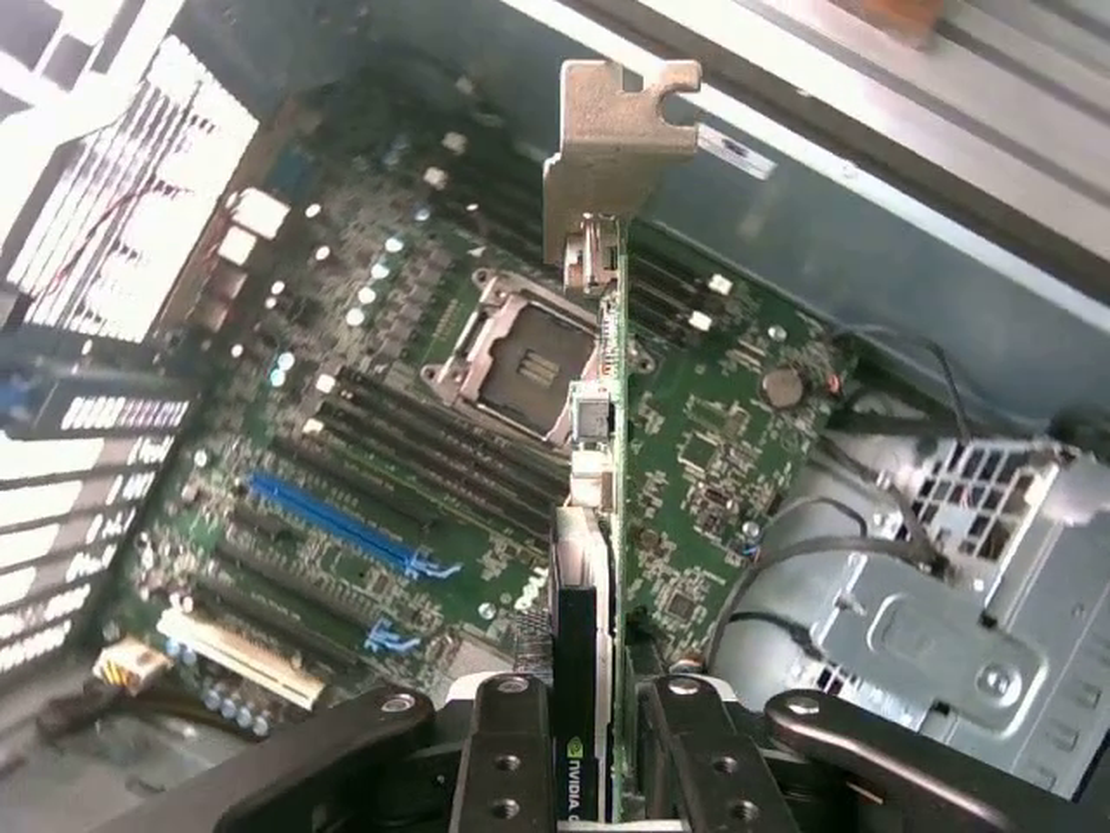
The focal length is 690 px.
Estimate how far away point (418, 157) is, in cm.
34.5
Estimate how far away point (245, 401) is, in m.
0.35
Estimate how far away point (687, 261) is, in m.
0.35
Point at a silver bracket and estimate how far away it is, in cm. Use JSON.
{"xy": [618, 143], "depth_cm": 11.7}
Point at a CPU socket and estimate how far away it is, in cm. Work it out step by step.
Position in the image: (526, 346)
Endpoints: (486, 422), (551, 291)
Span in the image = √((551 − 486)² + (422 − 291)²) = 146 px
True span ≈ 7.4 cm
Distance = focal length × true span ÷ span in the image = 690 × 7.4 ÷ 146 = 35.0 cm
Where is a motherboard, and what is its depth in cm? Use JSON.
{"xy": [344, 537], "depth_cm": 34.5}
